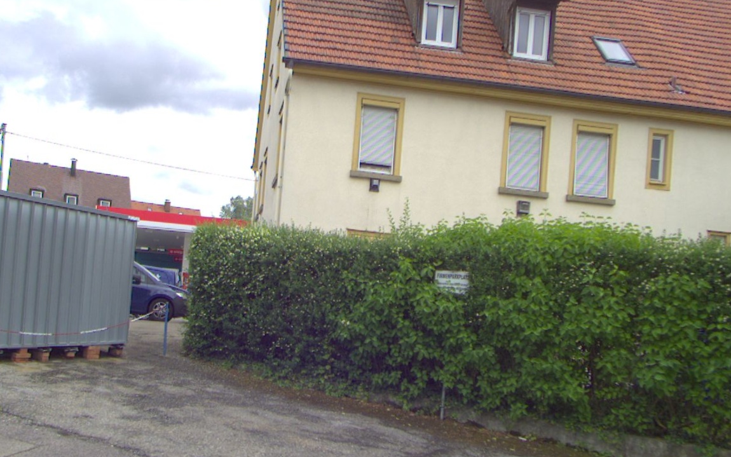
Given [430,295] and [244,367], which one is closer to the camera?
[430,295]

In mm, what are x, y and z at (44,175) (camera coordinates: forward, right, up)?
(63728, -34088, 5727)

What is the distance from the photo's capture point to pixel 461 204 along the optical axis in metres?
15.4

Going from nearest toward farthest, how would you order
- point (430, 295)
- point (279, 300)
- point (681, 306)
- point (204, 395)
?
point (681, 306)
point (204, 395)
point (430, 295)
point (279, 300)

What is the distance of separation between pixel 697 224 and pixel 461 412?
11.0 meters

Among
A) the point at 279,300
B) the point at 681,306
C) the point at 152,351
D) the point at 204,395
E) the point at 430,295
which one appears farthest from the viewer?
the point at 152,351

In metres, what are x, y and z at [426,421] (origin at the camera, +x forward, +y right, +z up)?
(8.27, 0.80, -2.44)

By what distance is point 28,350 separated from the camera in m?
8.22

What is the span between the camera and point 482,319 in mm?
8562

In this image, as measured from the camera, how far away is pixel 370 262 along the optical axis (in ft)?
30.0

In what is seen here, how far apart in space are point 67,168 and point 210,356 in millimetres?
62508

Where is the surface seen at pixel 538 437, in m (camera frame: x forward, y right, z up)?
(7.89, 2.11, -2.49)

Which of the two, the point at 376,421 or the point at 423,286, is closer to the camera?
the point at 376,421

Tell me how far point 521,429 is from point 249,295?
4686 mm

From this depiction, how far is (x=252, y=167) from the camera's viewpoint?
24.6m

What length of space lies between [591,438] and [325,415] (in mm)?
3129

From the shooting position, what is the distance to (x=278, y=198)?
14495mm

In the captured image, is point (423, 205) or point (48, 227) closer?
point (48, 227)

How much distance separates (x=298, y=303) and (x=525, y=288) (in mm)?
3577

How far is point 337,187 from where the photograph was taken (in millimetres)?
14774

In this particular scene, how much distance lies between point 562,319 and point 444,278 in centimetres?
159

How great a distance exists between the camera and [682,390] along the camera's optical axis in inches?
288

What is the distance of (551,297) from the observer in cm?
794
